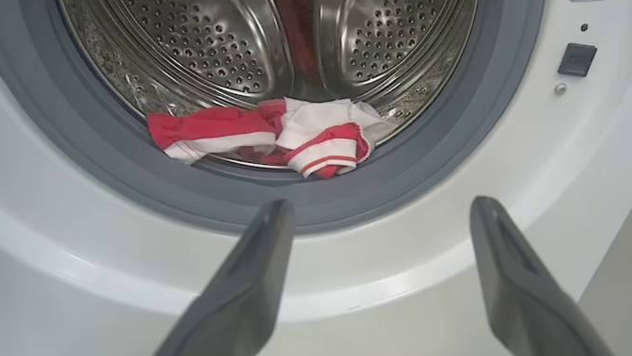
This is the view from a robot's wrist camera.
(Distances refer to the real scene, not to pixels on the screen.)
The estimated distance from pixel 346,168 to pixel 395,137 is 5 cm.
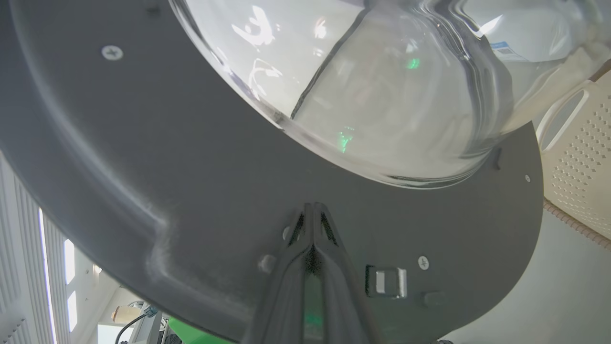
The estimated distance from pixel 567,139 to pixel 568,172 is 7 cm.
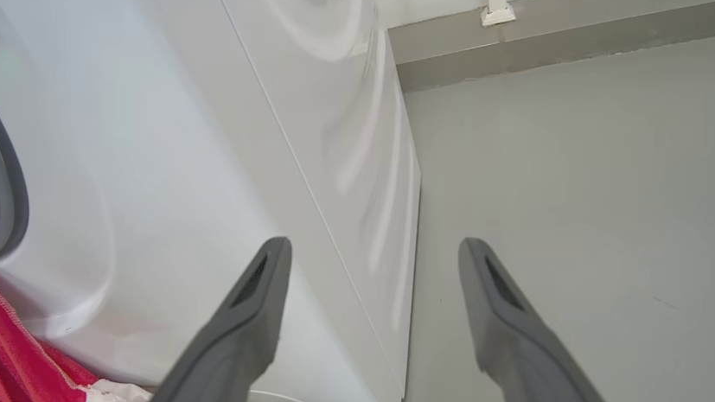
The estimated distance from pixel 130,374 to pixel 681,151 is 76 cm.
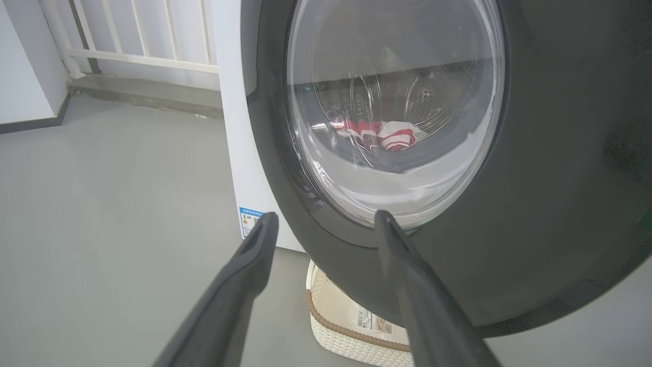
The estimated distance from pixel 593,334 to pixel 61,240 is 139 cm.
